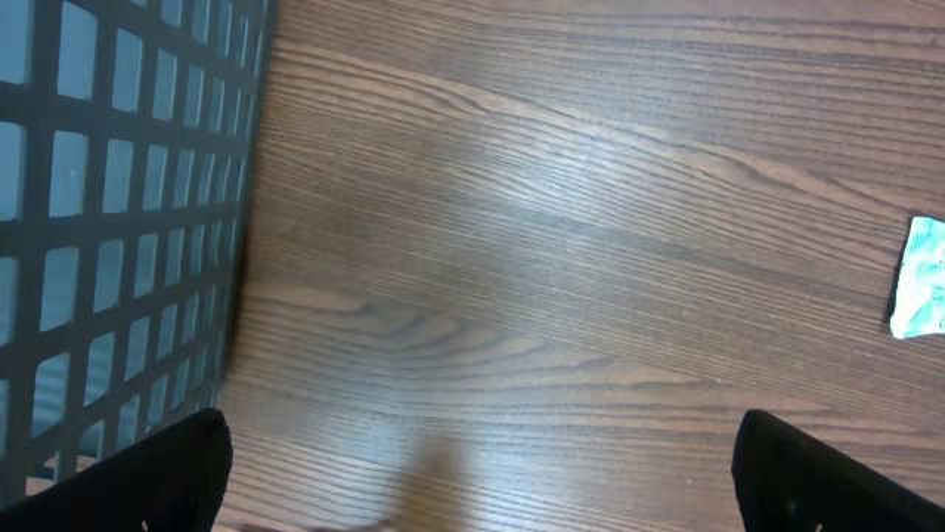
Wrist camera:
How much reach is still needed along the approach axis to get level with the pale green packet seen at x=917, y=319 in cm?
22.7 centimeters.
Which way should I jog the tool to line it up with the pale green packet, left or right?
Right.
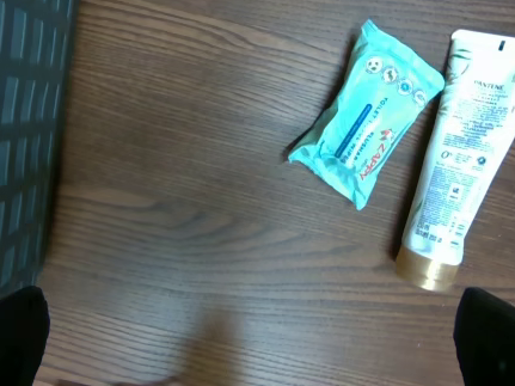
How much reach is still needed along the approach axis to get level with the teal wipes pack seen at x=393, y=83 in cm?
23.3 centimeters.
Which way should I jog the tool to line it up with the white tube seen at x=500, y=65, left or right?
Right.
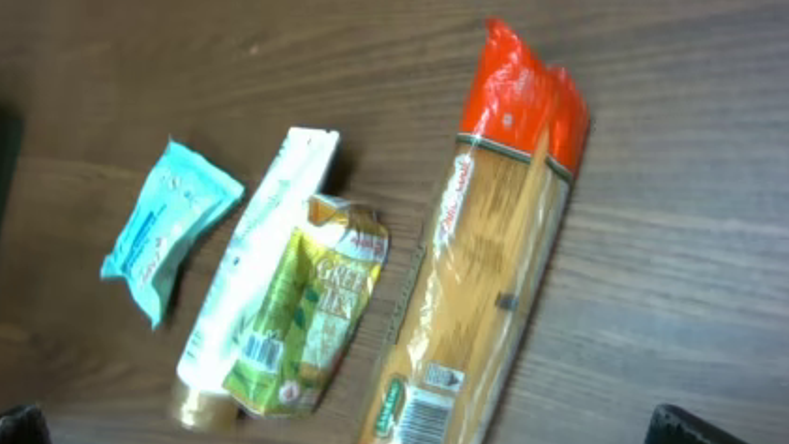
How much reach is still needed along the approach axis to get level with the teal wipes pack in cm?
34.7 centimeters.
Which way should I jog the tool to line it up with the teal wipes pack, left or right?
Left.
